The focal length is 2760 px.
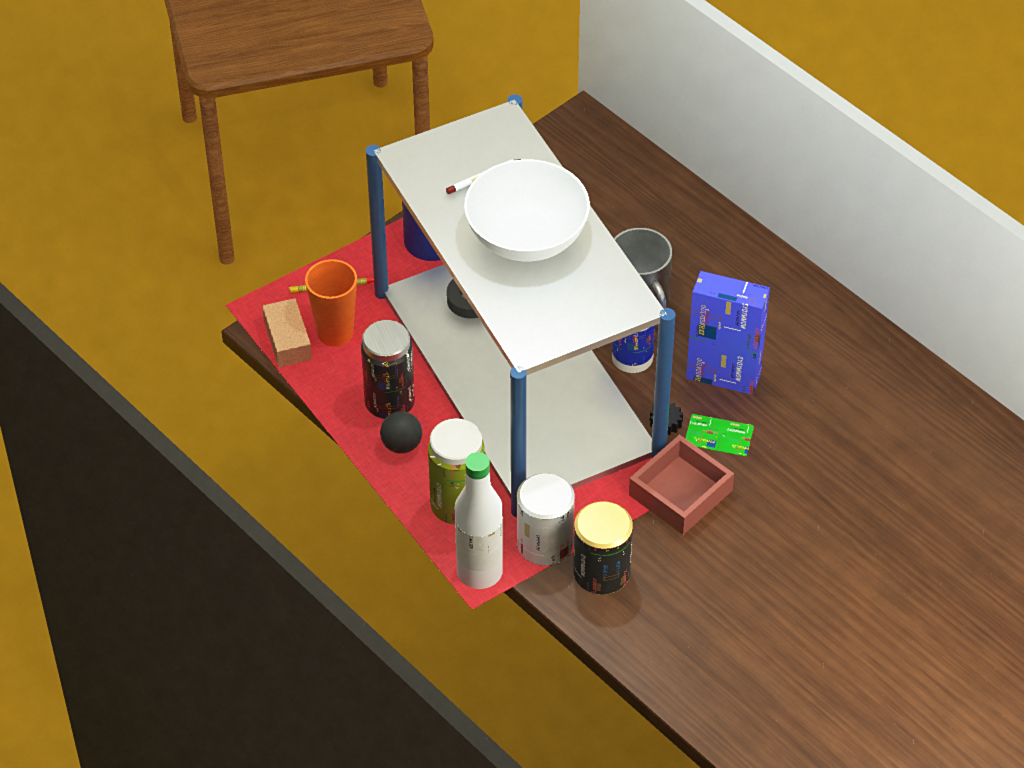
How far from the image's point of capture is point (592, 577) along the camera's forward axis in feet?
11.621

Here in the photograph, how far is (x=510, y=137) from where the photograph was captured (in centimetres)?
368.9

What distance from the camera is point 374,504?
4768 millimetres

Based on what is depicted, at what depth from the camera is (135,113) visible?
17.615 feet

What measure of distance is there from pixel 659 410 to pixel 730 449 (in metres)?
0.148

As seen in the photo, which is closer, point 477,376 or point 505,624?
point 477,376

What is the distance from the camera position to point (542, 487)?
354.3cm

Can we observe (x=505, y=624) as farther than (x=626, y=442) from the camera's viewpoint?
Yes

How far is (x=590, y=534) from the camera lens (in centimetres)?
349.7

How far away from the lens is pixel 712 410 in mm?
3765

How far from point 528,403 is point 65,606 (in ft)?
2.364

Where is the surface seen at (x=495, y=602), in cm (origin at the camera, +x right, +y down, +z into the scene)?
(-2.8, 36.7, 463.7)

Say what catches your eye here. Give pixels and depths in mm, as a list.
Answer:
- cup [332, 300]: 3747 mm
- tray [681, 484]: 3680 mm

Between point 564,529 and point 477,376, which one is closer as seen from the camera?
point 564,529

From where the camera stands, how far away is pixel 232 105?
5382 mm

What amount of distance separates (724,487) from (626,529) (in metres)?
0.206

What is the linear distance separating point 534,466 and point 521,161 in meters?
0.413

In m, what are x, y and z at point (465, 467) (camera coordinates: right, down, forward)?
(-0.060, 0.107, 3.545)
